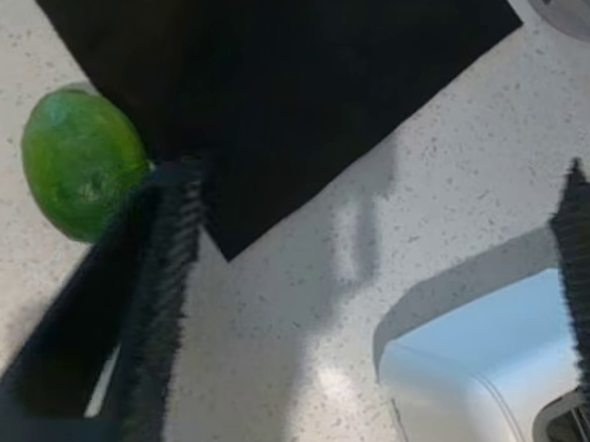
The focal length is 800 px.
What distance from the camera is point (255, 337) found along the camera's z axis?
18.19 inches

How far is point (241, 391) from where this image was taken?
1.497 feet

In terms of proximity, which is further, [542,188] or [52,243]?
[542,188]

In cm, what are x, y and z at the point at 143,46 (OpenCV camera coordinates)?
(-8.4, -9.6, 44.8)

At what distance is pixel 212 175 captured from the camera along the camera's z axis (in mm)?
452

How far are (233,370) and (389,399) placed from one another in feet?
0.295

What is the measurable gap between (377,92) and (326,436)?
0.207 meters

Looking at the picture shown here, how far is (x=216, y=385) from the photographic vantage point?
45.3 centimetres

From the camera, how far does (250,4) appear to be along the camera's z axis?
45.6 centimetres

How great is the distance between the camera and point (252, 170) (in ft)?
1.500

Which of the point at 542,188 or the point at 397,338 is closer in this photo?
the point at 397,338

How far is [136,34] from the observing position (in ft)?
1.467

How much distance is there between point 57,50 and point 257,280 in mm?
168

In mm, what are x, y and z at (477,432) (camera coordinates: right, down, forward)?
(79, 92, 347)

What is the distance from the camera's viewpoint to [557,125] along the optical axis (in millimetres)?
524

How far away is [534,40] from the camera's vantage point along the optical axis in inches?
20.66

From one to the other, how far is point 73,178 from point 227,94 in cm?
10.5

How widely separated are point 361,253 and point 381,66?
11.3 centimetres

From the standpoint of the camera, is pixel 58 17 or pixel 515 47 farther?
pixel 515 47

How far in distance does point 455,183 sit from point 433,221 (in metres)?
0.029

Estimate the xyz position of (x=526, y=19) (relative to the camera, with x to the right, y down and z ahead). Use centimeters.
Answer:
(15.0, -13.1, 52.2)
